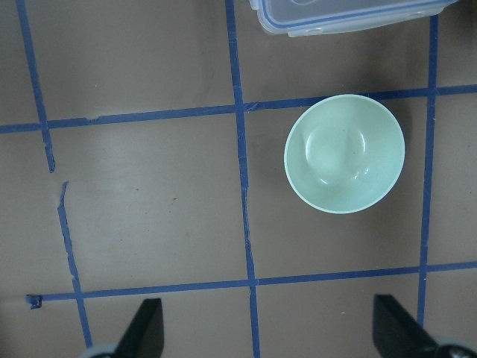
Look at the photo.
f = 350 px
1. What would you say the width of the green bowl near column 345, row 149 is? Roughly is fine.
around 0.14 metres
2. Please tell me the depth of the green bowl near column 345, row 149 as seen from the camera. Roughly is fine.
around 0.44 metres
